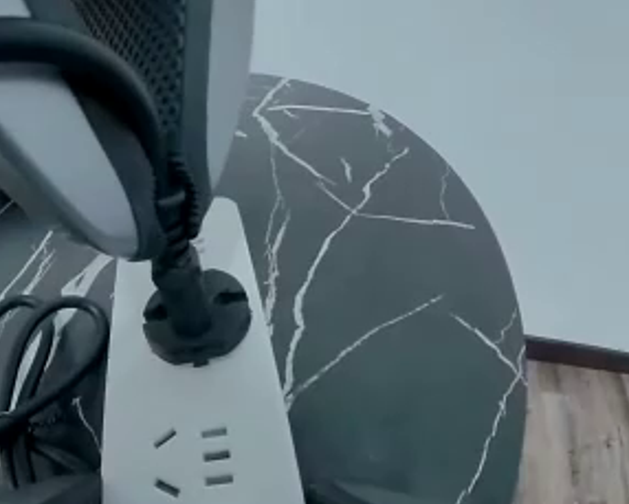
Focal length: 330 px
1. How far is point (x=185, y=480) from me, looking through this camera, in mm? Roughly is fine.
Roughly 68mm
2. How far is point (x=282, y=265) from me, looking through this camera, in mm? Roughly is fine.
Roughly 158mm
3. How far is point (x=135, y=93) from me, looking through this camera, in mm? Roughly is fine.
Roughly 52mm
